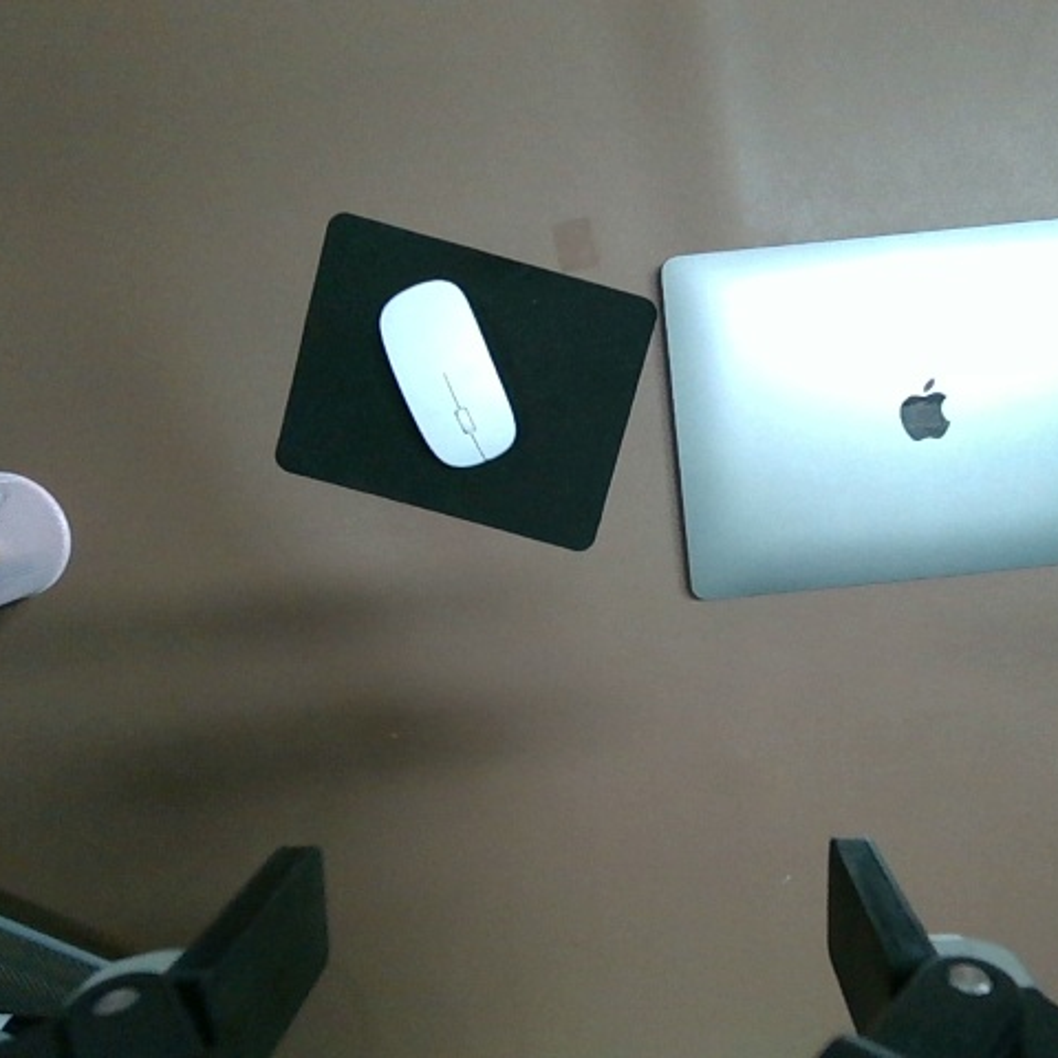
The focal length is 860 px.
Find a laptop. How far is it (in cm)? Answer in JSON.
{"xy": [929, 402], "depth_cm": 52.3}
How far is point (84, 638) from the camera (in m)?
0.553
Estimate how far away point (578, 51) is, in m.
0.501
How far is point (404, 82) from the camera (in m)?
0.504
